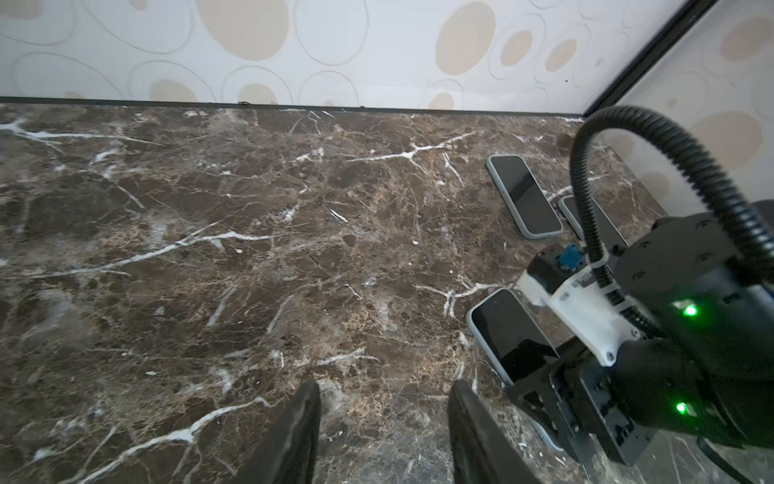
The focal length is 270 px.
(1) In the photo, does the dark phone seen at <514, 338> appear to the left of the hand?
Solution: no
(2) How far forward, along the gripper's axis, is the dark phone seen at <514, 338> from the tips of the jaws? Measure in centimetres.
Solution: 17.0cm
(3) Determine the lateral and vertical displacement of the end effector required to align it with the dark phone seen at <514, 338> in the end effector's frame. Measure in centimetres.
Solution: 15.5cm to the right / 14.6cm down
